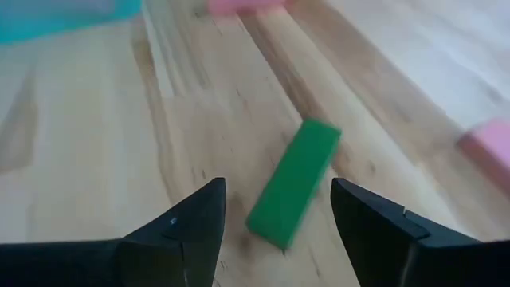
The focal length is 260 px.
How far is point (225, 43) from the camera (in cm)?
22.9
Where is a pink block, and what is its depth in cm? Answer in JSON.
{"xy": [484, 144], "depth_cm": 14.0}
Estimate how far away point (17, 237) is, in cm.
14.7
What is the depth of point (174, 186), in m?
0.157
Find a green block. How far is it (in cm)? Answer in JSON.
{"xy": [275, 216], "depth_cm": 13.1}
